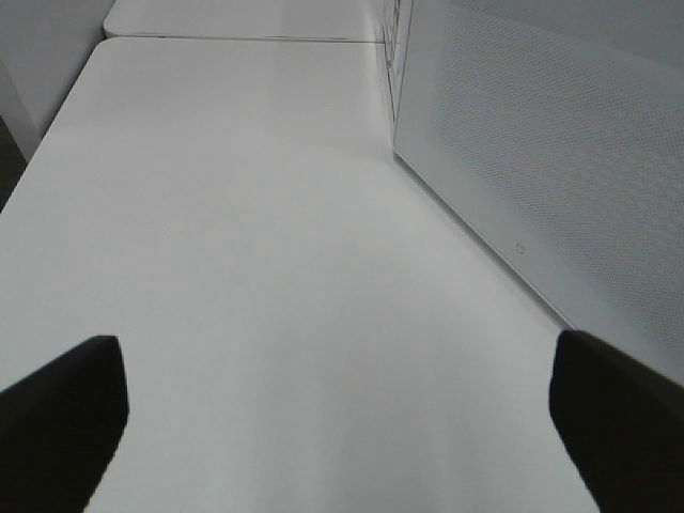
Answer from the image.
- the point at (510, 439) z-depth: 349 millimetres.
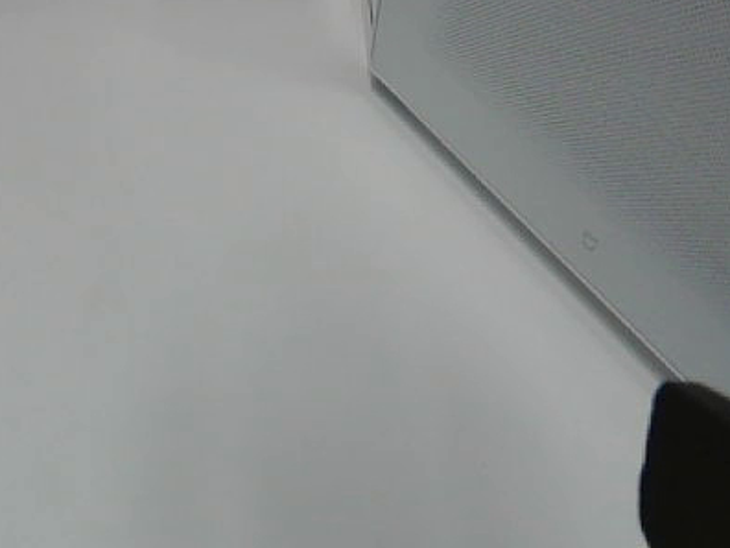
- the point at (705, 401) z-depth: 117 millimetres.
